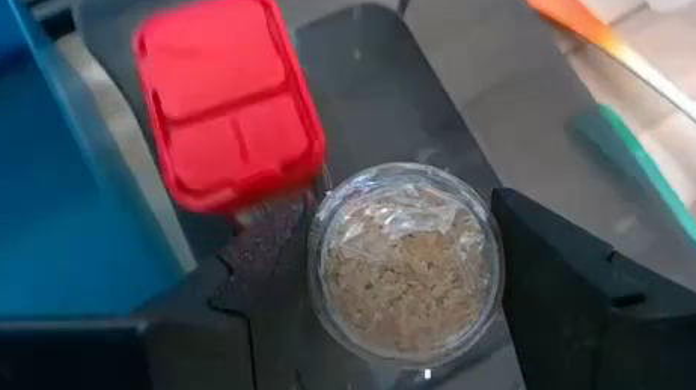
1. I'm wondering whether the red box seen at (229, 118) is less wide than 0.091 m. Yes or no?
yes
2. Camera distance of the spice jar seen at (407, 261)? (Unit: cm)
8.6 cm
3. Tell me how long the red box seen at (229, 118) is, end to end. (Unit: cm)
6.7 cm
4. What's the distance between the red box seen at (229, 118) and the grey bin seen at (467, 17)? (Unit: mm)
158 mm
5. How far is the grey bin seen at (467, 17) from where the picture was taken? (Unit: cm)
25.4 cm
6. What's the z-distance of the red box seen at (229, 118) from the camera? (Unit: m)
0.141 m
